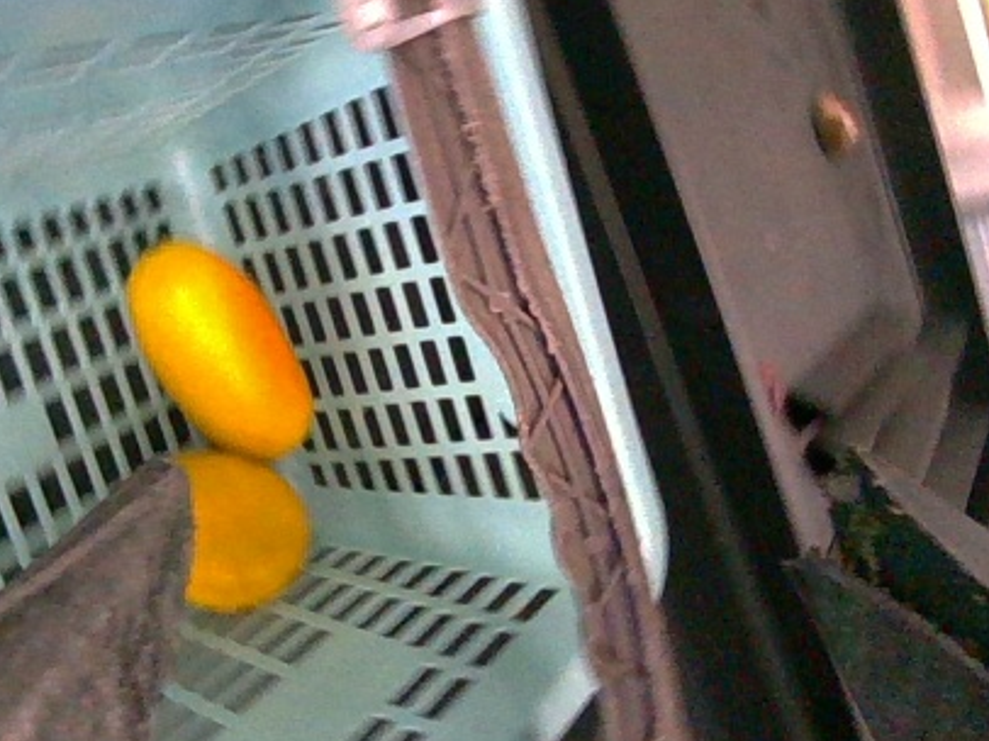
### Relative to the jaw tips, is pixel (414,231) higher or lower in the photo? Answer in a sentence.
Pixel (414,231) is higher in the photo.

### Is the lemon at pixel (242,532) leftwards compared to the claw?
Yes.

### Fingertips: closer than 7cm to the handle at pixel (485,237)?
No.

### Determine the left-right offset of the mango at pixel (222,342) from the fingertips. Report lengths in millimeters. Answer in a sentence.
To line the gripper up with the mango at pixel (222,342), it needs to move 90mm left.

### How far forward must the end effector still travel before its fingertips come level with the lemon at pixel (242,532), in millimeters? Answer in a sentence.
The approach-axis offset between the TCP and the lemon at pixel (242,532) is 235mm.

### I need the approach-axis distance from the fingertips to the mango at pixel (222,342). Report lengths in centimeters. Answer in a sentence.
The along-axis distance from the fingertips to the mango at pixel (222,342) works out to 27.4cm.

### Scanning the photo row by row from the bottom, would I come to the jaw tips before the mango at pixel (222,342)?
Yes.

